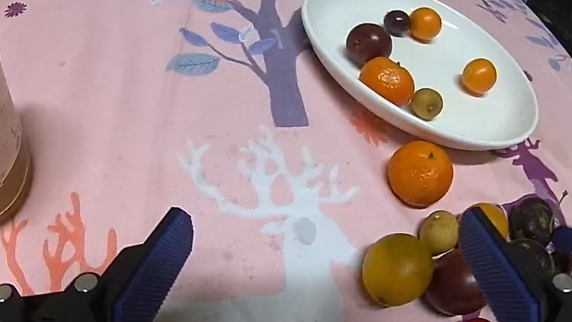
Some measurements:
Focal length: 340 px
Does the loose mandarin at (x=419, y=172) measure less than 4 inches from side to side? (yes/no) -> yes
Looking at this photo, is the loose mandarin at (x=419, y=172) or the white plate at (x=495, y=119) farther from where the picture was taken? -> the white plate
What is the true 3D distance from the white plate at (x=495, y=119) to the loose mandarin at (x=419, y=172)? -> 158 millimeters
